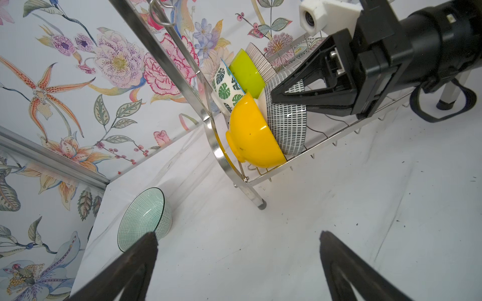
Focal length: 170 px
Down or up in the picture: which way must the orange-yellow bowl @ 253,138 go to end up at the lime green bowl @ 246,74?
up
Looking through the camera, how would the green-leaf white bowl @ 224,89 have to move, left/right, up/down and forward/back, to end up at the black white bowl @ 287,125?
81 mm right; 68 mm down; 98 mm back
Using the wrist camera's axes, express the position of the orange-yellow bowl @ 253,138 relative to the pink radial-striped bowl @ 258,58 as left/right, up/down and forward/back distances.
15 mm left; 127 mm down; 73 mm back
